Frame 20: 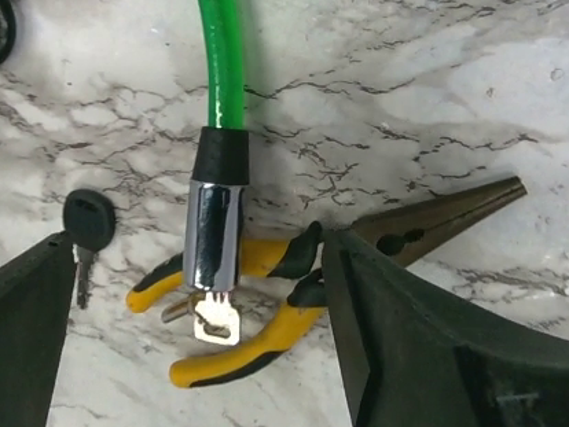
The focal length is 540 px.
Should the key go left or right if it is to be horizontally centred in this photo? right
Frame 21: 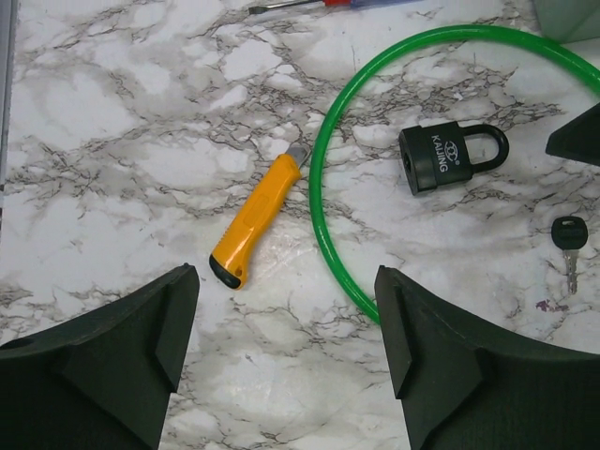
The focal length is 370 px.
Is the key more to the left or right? right
